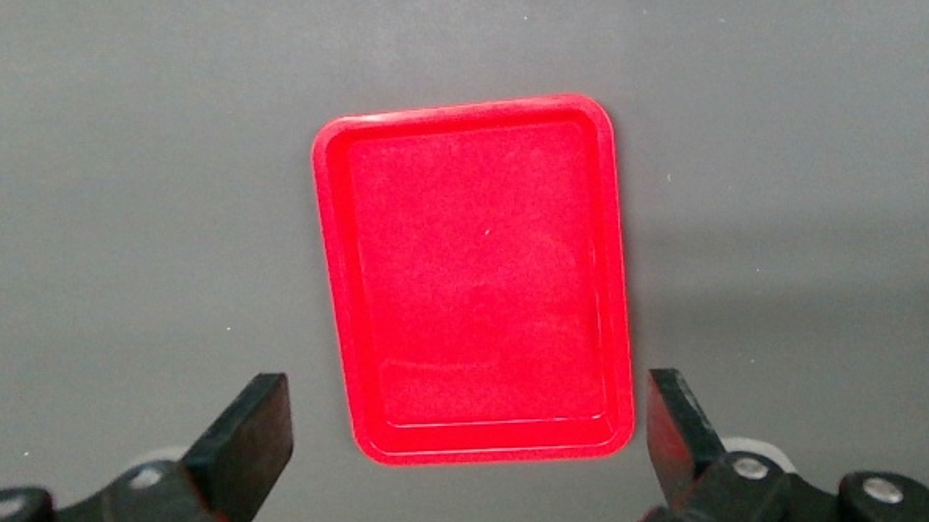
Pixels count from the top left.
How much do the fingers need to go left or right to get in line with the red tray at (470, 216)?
Left 0.026 meters
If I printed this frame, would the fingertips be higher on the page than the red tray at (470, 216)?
No
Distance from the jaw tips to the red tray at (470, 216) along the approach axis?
0.402 meters
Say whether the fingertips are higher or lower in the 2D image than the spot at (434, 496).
Higher
